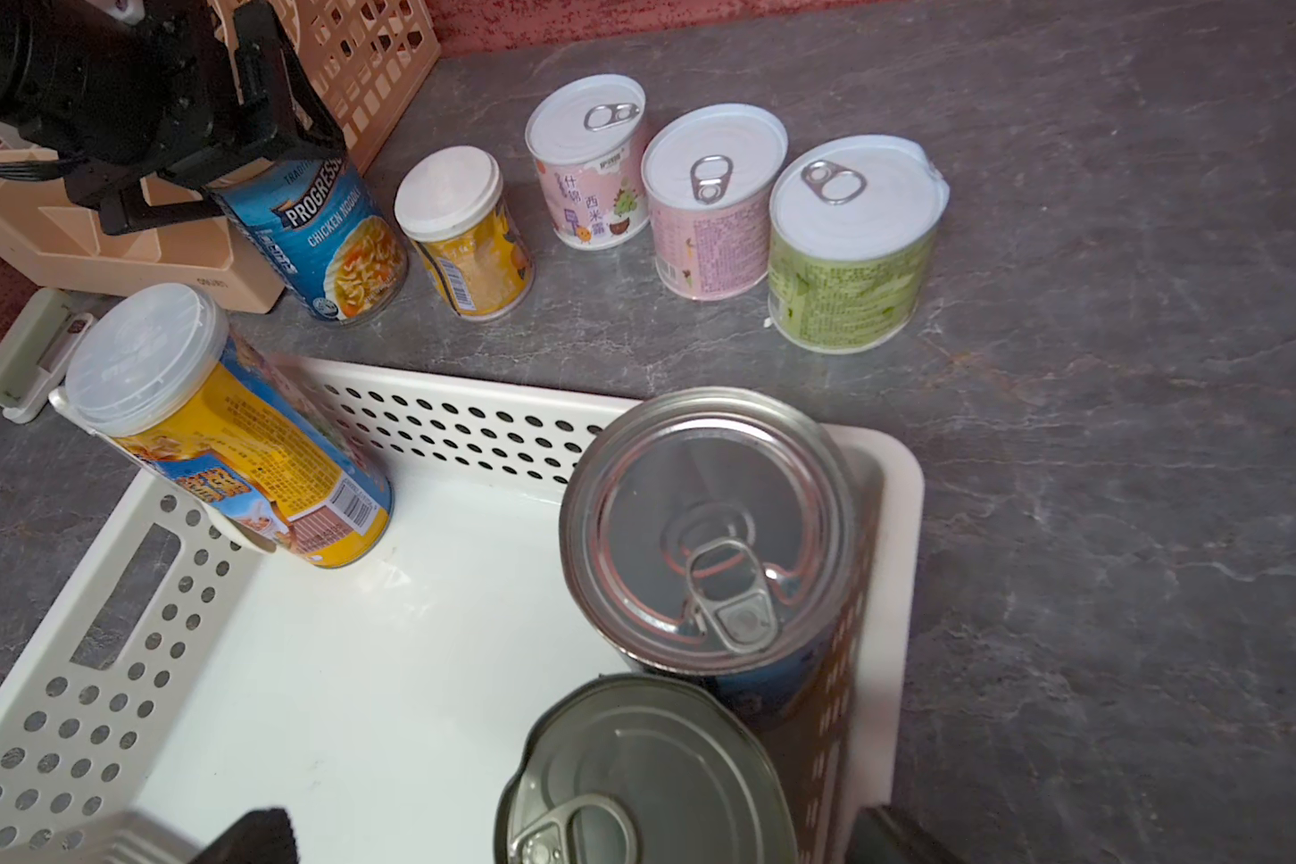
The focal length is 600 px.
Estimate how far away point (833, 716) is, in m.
0.203
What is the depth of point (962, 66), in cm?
38.1
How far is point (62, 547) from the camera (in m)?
0.419
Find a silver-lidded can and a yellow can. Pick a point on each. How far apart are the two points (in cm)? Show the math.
Silver-lidded can: at (645, 854), depth ~ 14.6 cm
Yellow can: at (449, 207), depth ~ 34.3 cm
Offset in the image plane ~ 25.2 cm
Depth offset = 34.3 - 14.6 = 19.7 cm
Total distance = sqrt(offset in the image plane**2 + depth offset**2) = sqrt(25.2**2 + 19.7**2) = 32.0 cm
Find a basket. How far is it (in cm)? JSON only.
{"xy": [223, 679], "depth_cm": 32.9}
